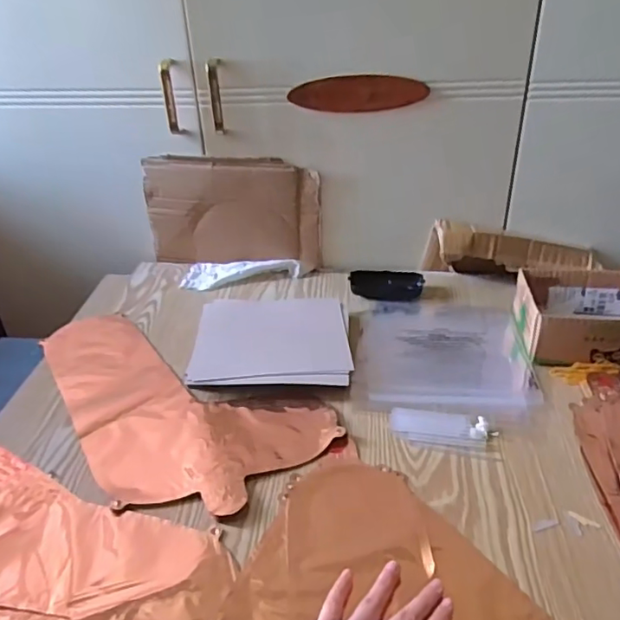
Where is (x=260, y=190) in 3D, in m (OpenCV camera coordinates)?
(-0.079, -0.190, 0.889)

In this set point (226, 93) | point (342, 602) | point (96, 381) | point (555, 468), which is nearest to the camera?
point (342, 602)

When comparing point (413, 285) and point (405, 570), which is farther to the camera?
point (413, 285)

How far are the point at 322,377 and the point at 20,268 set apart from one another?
0.798m

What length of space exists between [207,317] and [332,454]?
0.281 m

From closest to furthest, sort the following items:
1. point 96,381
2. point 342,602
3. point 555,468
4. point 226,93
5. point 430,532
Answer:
point 342,602
point 430,532
point 555,468
point 96,381
point 226,93

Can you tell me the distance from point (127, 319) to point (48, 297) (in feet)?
1.571

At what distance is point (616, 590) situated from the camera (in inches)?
17.88

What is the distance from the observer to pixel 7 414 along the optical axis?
0.673m

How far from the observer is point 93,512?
54.1cm

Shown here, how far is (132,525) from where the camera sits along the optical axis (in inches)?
20.61

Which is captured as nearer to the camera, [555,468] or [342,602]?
[342,602]

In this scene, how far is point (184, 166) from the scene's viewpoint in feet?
2.863

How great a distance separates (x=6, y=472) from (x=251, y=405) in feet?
0.881

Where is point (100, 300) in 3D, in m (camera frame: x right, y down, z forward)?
(-0.332, -0.016, 0.880)

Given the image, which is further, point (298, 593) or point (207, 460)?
point (207, 460)

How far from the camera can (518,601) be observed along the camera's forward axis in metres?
0.447

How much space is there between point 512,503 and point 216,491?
0.284 m

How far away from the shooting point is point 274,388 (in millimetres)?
671

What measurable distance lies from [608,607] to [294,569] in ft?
0.831

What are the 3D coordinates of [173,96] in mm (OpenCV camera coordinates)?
(-200, -314, 820)

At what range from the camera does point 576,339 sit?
680 millimetres

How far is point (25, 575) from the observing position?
491mm
